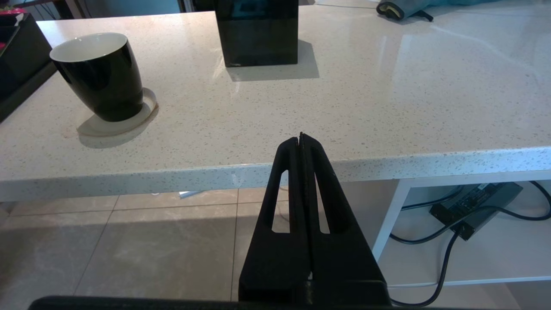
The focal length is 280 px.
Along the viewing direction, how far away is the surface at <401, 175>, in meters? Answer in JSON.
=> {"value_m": 0.315}
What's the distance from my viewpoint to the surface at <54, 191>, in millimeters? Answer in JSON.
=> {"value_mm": 295}
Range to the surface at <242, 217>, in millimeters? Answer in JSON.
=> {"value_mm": 1216}
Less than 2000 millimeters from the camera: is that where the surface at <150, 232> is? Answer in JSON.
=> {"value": true}
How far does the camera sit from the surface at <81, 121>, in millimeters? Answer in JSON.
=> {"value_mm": 368}
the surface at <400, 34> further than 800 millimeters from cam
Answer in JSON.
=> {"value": false}
